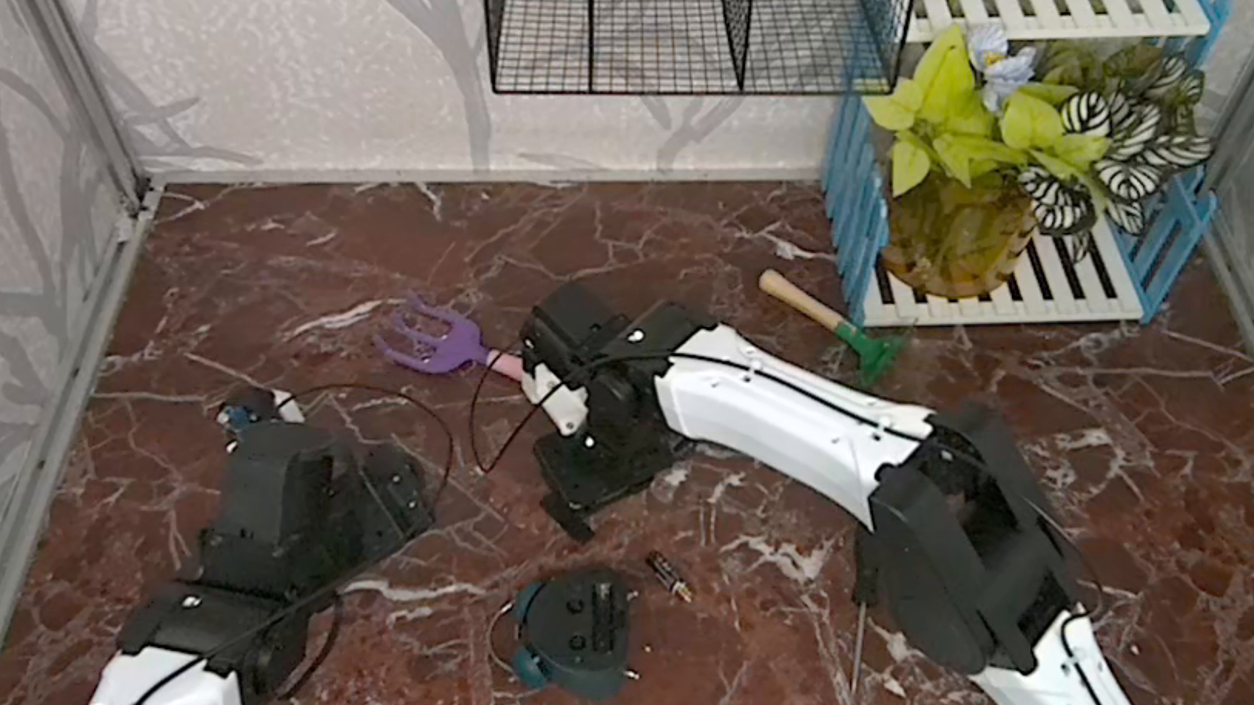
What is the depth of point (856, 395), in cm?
66.2
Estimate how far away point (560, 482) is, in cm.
87.8
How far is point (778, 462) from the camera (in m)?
0.68
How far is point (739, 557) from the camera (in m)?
0.95
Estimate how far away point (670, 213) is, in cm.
120.5
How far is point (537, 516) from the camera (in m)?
0.98
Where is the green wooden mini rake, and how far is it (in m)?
(872, 354), 1.088 m
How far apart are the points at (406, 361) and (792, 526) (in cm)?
39.0
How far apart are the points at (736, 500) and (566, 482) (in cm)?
18.2
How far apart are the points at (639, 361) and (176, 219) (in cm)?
68.5
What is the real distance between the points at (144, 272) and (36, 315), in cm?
10.7
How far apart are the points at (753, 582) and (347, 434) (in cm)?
38.6
